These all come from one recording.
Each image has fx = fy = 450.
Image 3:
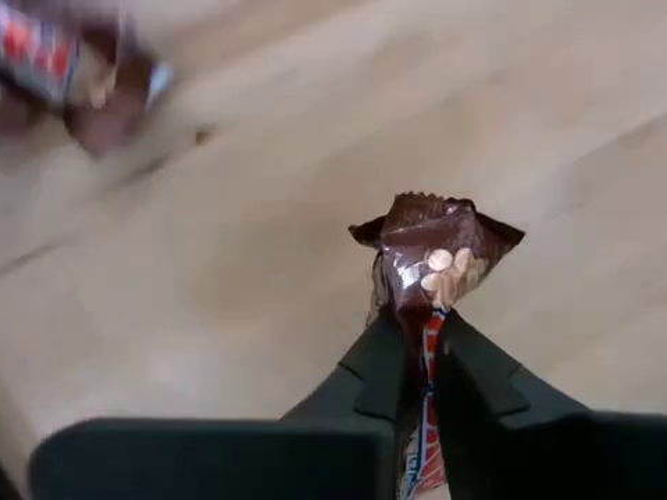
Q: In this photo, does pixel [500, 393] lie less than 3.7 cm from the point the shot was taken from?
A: no
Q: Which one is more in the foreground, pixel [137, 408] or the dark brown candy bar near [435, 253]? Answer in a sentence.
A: That would be the dark brown candy bar near [435, 253].
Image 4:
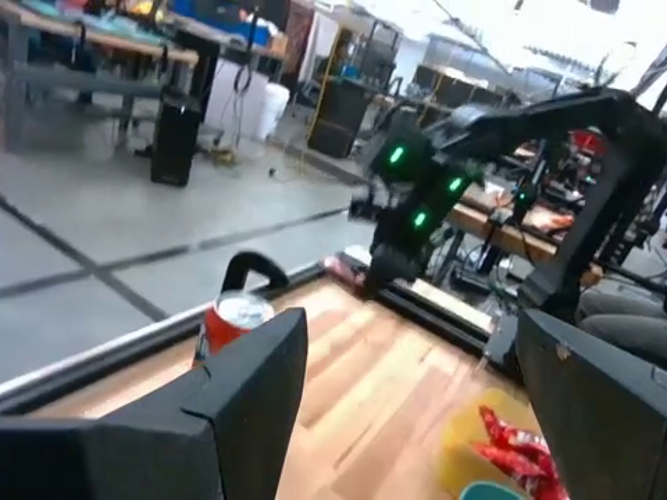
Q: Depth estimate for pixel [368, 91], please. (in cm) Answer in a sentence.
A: The camera is 524.5 cm from pixel [368, 91].
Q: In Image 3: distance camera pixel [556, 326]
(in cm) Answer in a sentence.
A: It's 16.6 cm away.
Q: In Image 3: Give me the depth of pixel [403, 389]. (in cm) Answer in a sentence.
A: The camera is 7.1 cm from pixel [403, 389].
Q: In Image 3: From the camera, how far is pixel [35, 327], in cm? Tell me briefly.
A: Maybe 16.3 cm.
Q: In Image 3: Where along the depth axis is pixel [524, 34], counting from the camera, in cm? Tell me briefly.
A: Around 16.1 cm.
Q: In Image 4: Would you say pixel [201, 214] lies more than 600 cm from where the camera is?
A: no
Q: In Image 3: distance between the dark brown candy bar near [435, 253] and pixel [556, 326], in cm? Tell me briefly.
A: Roughly 10.2 cm.
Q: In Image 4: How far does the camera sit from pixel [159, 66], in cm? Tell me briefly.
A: 386.3 cm from the camera.
